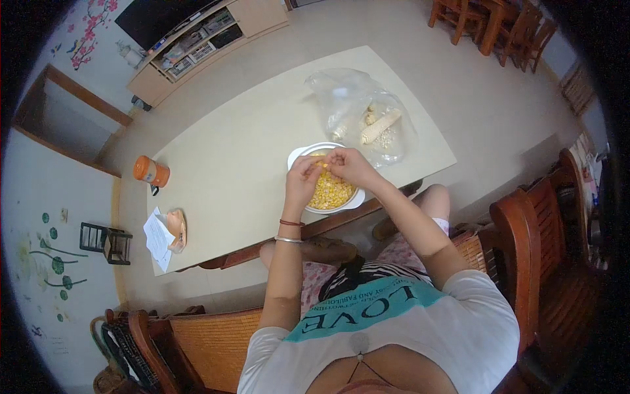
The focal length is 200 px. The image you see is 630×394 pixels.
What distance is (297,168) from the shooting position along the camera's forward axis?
1.351 feet

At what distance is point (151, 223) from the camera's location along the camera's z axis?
2.269ft

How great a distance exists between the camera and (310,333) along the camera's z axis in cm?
25.4

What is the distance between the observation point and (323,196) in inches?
18.78

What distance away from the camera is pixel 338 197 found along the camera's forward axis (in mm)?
473

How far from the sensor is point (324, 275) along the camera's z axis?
58.1 cm

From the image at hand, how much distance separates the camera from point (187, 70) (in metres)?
1.642

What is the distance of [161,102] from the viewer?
162.8 centimetres

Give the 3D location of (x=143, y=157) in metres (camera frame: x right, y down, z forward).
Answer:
(-0.684, -0.193, 0.611)

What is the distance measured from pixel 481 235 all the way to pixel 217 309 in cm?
147.5

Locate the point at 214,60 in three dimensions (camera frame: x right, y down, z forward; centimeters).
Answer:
(-100.2, -155.1, 157.7)

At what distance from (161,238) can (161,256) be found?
76 millimetres

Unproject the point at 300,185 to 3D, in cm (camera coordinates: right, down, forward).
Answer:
(-1.4, -3.8, 40.6)

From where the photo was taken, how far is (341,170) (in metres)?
0.393
